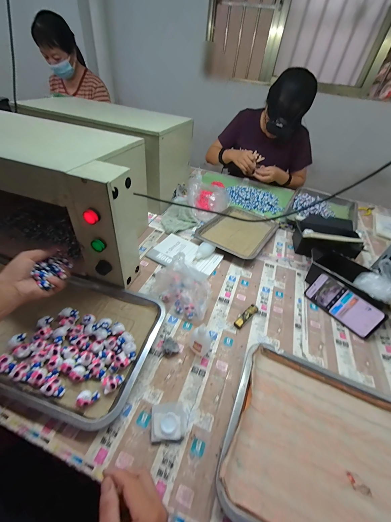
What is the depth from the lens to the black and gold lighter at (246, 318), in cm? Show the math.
Opposite edges: (256, 305), (235, 327)
Physical span parallel to the image plane: about 7.2 cm
Span in pixels = sqrt((256 - 235)^2 + (327 - 305)^2) = 30 px
Focal length: about 220 px
Depth = focal length * physical span / span in pixels = 220 * 7.2 / 30 = 52.8 cm
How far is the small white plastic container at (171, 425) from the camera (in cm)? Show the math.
Opposite edges: (169, 402), (169, 441)
Physical span parallel to the image plane: about 6.4 cm
Span in pixels = 441 - 402 = 39 px
Depth = focal length * physical span / span in pixels = 220 * 6.4 / 39 = 36.1 cm
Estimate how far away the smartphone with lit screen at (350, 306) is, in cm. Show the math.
Opposite edges: (312, 283), (377, 329)
Physical span parallel to the image plane: about 19.9 cm
Span in pixels = sqrt((377 - 312)^2 + (329 - 283)^2) = 80 px
Depth = focal length * physical span / span in pixels = 220 * 19.9 / 80 = 54.7 cm
